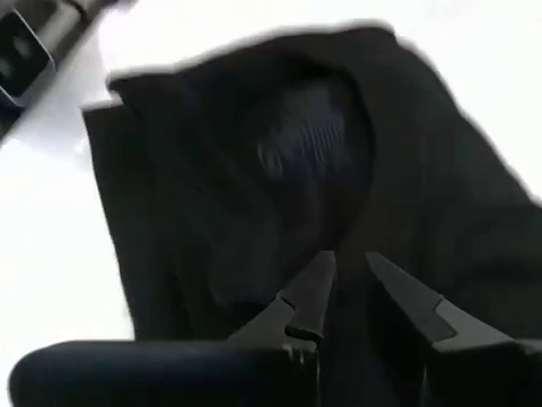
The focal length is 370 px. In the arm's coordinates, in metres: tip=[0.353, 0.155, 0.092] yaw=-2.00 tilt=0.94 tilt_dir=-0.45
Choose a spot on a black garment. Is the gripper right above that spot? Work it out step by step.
Black garment: pixel (451, 219)
Spot straight below the gripper: (324, 340)
Error right in the picture ≈ 0.072 m
Error up in the picture ≈ 0.062 m
Picture right, in the arm's axes = (cos(yaw), sin(yaw)) = (cos(-2.00), sin(-2.00)) = (-0.416, -0.909)
Picture up, in the arm's axes = (-sin(yaw), cos(yaw)) = (0.909, -0.416)
Move = error right × picture right + error up × picture up = 0.072 × (-0.416, -0.909) + 0.062 × (0.909, -0.416) = (0.026, -0.091) m
New position = tip + move = (0.353, 0.155) + (0.026, -0.091) = (0.379, 0.064) m
Length of the move = √(0.026² + (-0.091)²) = 0.095 m
Lined up (within 0.02 m)? 0.095 ≥ 0.02, so no
